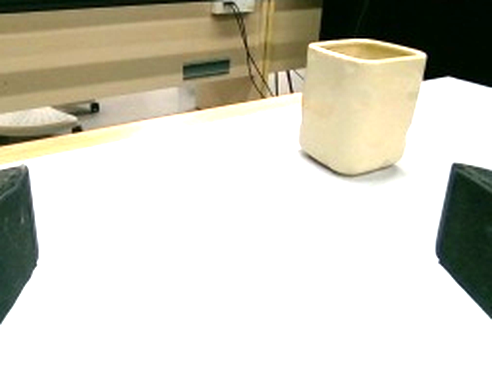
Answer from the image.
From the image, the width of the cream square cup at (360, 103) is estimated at 98 mm.
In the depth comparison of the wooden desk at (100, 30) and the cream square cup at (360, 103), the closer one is the cream square cup.
